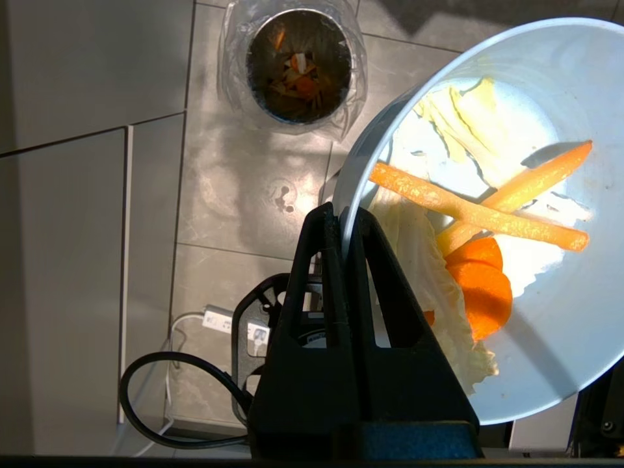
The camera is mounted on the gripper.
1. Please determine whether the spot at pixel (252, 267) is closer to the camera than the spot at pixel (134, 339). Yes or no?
no
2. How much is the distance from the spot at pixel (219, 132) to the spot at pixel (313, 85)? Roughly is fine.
27 centimetres
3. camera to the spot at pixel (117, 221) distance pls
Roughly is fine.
64 centimetres
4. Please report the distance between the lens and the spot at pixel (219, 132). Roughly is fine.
105 centimetres
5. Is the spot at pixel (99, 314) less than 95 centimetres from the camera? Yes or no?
yes
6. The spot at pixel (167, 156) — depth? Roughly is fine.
86 centimetres
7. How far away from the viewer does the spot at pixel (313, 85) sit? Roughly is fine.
92 centimetres
